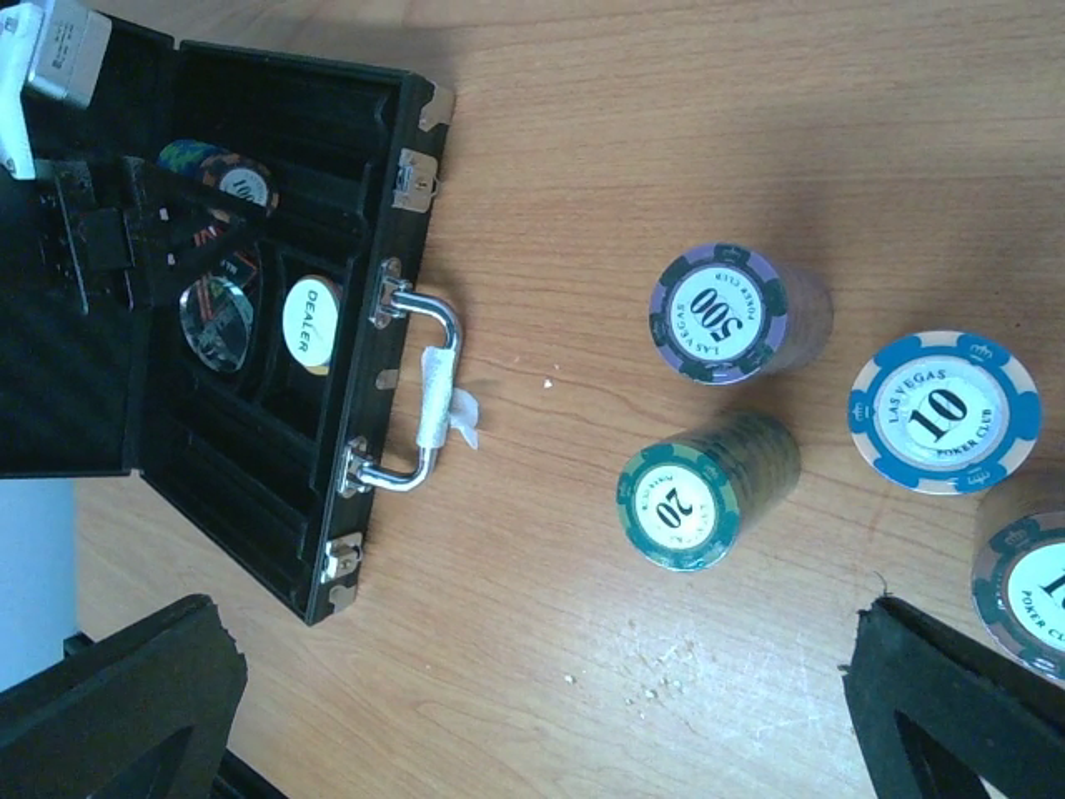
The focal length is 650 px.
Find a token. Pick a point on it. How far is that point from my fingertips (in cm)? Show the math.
Where the fingertips would meet: at (540, 629), depth ≈ 9.5 cm
Token: at (944, 411), depth ≈ 15.5 cm
Ahead = object depth - fingertip depth = 15.5 - 9.5 = 6.0 cm
Right of the fingertips ≈ 9.7 cm
Down from the fingertips ≈ -3.1 cm
Straight-line distance = √(ahead² + right² + down²) = √(6.0² + 9.7² + (-3.1)²) = 11.8 cm
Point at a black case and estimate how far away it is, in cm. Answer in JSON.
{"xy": [105, 392], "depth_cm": 43.4}
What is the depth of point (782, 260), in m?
0.237
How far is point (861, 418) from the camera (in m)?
0.165
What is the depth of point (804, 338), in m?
0.200
